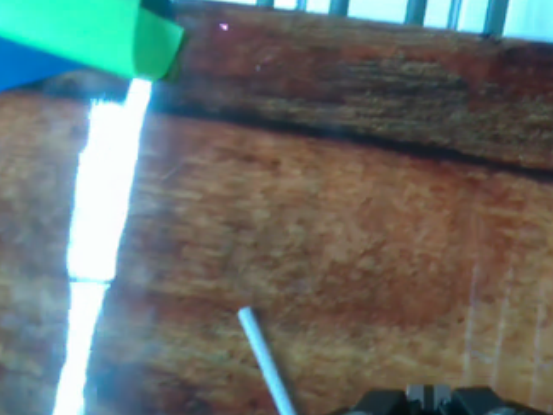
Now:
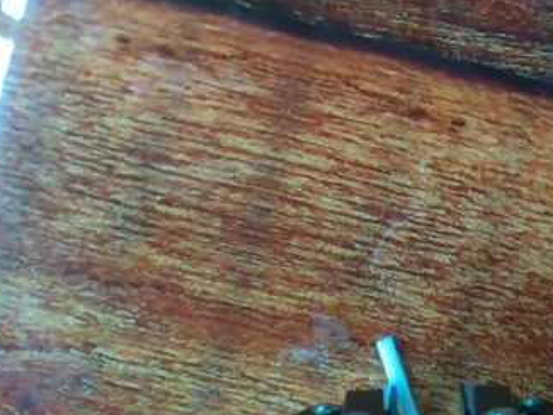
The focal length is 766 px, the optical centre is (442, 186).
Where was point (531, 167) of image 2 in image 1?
[325, 188]
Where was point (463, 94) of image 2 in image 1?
[277, 142]
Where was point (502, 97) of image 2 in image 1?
[302, 142]
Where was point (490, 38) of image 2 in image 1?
[289, 102]
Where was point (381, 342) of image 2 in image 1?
[241, 311]
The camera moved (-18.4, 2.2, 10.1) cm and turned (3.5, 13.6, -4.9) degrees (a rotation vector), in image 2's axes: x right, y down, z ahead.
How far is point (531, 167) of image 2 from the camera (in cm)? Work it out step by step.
Same point in image 1: (325, 188)
Lens distortion: small
With the camera's turn undone = (325, 188) rotated by (-3.5, -13.6, 4.9) degrees = (126, 218)
Shift in x = 126 - 531 = -405 px
Pixels from centre = 126 - 442 = -316 px
Depth = (focal length * move right - pixels from centre * move ahead) / shift = (766 * (-18.4) - (-316) * 10.1) / (-405) = (-14094.4 - (-3191.6)) / (-405) = -10902.8 / (-405) = 26.9 cm
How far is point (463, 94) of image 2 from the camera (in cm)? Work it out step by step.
Same point in image 1: (277, 142)
Lens distortion: small
With the camera's turn undone = (277, 142) rotated by (-3.5, -13.6, 4.9) degrees = (76, 164)
Shift in x = 76 - 463 = -387 px
Pixels from centre = 76 - 442 = -366 px
Depth = (focal length * move right - pixels from centre * move ahead) / shift = (766 * (-18.4) - (-366) * 10.1) / (-387) = (-14094.4 - (-3696.6)) / (-387) = -10397.8 / (-387) = 26.9 cm
